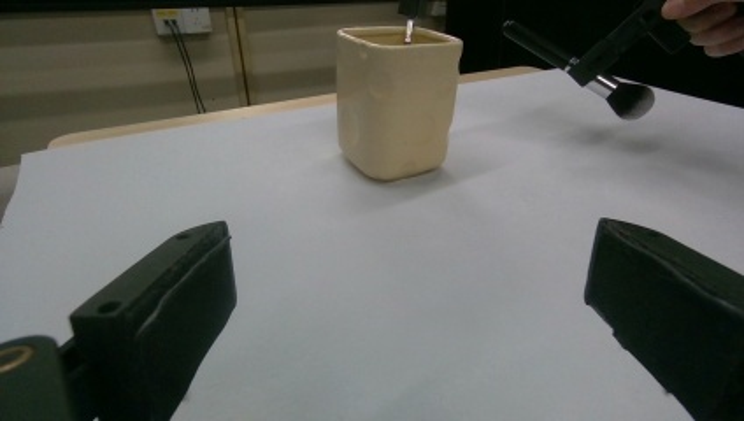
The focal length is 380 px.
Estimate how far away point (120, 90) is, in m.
1.233
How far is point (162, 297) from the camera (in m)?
0.063
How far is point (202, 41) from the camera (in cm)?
130.0
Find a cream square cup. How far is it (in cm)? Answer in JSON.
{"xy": [395, 78], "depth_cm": 26.8}
